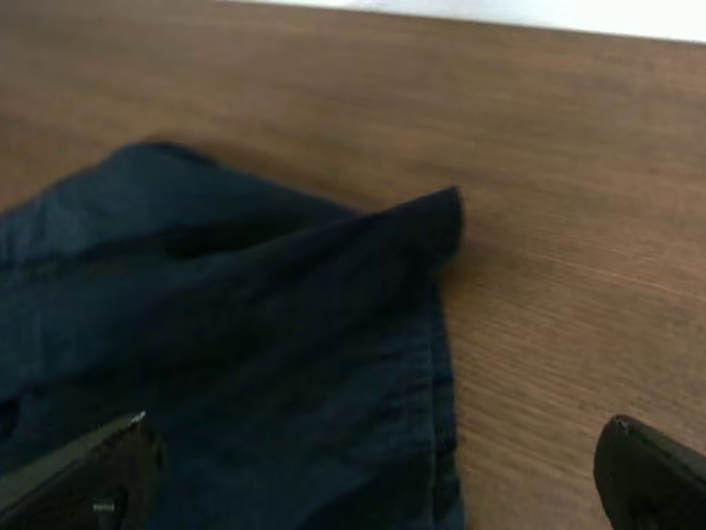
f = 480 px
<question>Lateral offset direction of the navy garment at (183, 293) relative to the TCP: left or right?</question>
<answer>left</answer>
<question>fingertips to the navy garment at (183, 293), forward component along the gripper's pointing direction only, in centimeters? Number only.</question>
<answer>17.1</answer>
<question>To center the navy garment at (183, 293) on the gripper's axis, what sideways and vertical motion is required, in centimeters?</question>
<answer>11.3 left, then 5.9 down</answer>
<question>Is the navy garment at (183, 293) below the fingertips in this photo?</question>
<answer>no</answer>
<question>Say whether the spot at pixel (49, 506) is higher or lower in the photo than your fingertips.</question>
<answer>lower</answer>
